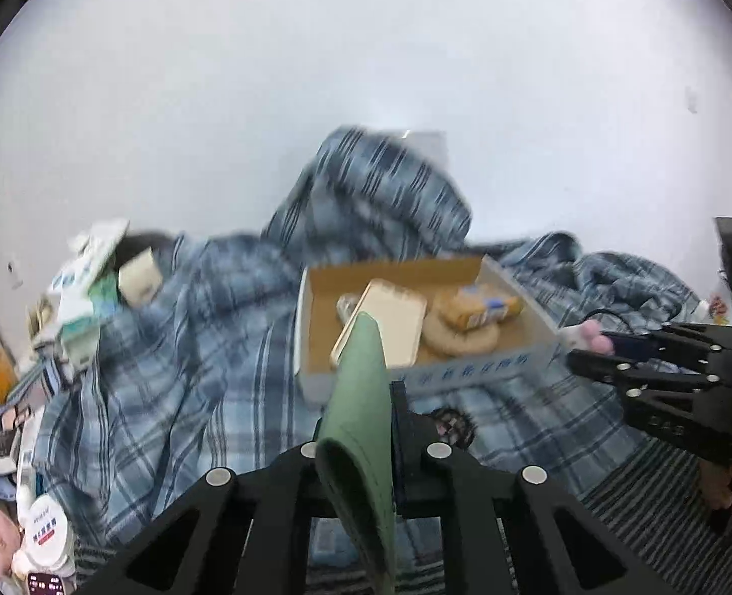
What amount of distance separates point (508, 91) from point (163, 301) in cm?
65.9

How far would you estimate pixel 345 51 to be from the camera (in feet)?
1.249

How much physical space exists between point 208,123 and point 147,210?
0.193 meters

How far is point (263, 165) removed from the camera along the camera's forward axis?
46.1 cm

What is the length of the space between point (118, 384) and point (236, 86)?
0.454 m

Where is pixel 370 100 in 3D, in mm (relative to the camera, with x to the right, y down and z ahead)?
(6, -322, 434)

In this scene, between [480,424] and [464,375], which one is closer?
[480,424]

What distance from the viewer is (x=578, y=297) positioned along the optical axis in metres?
0.338

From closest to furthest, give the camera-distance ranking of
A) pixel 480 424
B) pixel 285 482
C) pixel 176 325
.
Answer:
pixel 285 482 < pixel 480 424 < pixel 176 325

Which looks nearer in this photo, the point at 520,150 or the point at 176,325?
the point at 176,325

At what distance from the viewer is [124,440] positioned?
0.176 metres

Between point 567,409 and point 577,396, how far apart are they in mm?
22

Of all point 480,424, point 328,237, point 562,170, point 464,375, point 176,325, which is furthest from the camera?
point 562,170

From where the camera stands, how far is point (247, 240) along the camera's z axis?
419mm

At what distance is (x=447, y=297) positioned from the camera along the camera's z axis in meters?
0.313

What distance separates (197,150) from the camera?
0.422 meters

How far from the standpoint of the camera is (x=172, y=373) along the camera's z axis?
26.2 centimetres

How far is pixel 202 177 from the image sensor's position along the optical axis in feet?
1.468

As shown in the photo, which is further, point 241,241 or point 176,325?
point 241,241

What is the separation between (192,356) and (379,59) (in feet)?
1.647

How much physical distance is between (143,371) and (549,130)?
780 mm

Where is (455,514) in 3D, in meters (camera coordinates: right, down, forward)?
(0.018, 0.044, 0.049)

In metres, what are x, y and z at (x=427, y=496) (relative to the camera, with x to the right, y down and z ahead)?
(0.014, 0.046, 0.061)
